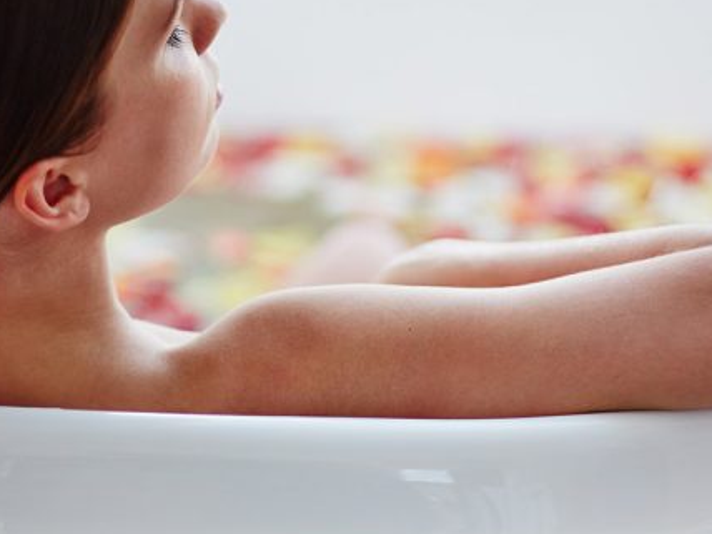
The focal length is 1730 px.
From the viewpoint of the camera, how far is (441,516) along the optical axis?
0.99 metres

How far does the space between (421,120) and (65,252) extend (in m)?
1.28

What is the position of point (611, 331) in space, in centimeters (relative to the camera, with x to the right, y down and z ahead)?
(16, 4, 105)

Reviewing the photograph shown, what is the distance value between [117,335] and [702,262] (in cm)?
37

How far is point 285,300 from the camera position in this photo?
3.54 feet

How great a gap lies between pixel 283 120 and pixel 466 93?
246 mm

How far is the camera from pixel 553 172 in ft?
7.36

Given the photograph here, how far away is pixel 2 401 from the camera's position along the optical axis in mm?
1079

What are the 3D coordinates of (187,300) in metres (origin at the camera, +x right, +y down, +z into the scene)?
(-0.19, 0.04, 1.98)

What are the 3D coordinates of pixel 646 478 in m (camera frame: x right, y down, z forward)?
(0.17, 0.12, 1.01)

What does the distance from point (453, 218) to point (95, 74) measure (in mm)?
1214

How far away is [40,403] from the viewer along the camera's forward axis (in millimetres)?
1080

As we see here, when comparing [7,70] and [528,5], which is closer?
[7,70]

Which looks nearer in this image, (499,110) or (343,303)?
(343,303)

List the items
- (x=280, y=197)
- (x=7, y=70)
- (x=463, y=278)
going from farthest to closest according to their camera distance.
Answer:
1. (x=280, y=197)
2. (x=463, y=278)
3. (x=7, y=70)

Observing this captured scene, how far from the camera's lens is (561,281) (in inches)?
42.9

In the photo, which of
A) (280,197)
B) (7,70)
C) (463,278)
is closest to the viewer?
(7,70)

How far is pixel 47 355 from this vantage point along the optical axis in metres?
1.08

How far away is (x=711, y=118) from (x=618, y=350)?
1.30 m

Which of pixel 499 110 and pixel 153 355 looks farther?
pixel 499 110

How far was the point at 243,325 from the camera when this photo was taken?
108 centimetres

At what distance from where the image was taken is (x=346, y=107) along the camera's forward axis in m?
2.29

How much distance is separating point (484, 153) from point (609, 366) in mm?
1243
